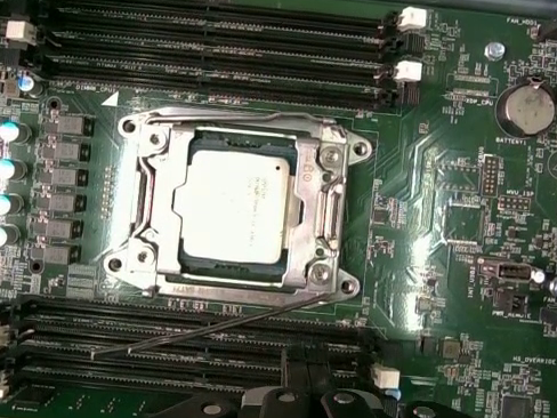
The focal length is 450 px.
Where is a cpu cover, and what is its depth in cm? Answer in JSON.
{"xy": [324, 202], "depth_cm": 17.7}
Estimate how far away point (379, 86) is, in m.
0.180
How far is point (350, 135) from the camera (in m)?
0.182
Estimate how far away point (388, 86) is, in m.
0.178
